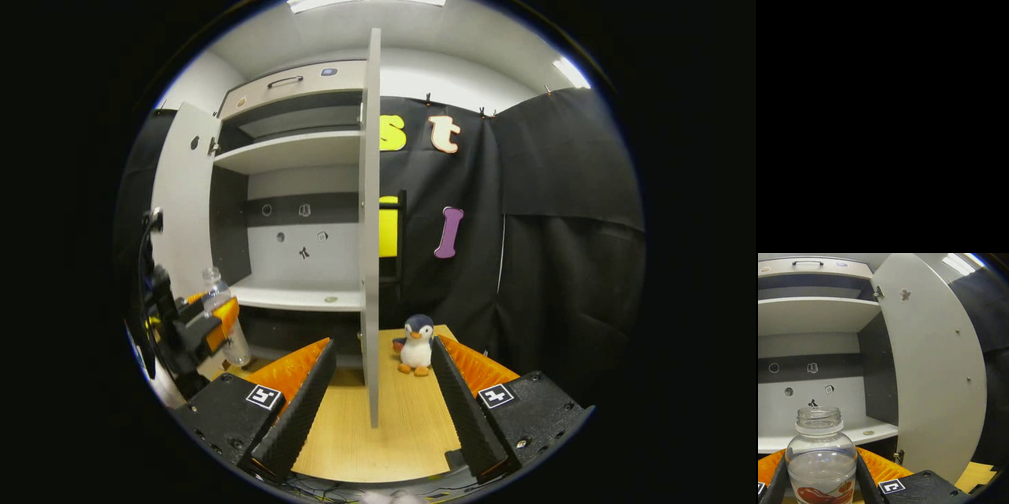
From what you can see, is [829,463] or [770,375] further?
[770,375]

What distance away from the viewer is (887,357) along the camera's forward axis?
0.476 m

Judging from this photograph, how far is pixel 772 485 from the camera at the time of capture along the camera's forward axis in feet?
0.166

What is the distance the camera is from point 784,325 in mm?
410

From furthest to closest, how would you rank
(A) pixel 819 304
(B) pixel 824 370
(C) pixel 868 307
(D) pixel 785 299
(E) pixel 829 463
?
(B) pixel 824 370, (C) pixel 868 307, (A) pixel 819 304, (D) pixel 785 299, (E) pixel 829 463

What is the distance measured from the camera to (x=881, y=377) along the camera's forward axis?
0.522 meters

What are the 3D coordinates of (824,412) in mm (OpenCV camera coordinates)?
(-45, 30, 107)

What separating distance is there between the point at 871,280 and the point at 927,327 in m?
0.333

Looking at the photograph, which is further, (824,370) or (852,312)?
(824,370)

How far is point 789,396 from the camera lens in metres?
0.472

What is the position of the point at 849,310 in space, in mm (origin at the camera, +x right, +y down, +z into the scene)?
(-92, -257, 435)

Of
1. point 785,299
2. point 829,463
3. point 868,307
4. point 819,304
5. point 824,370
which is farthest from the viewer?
point 824,370

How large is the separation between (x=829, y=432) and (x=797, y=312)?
435mm

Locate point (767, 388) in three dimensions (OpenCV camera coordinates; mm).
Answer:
(-423, 42, 425)

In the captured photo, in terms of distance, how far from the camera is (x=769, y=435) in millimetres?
315

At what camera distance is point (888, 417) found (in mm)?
492

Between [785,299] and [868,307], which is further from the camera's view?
[868,307]

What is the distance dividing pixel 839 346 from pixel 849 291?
28.2 centimetres

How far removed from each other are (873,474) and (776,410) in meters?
0.528

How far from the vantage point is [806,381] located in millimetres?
513

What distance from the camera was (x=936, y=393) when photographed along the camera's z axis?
0.314 m

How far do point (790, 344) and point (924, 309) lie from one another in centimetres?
50.5

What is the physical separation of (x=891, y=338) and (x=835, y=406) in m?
0.374
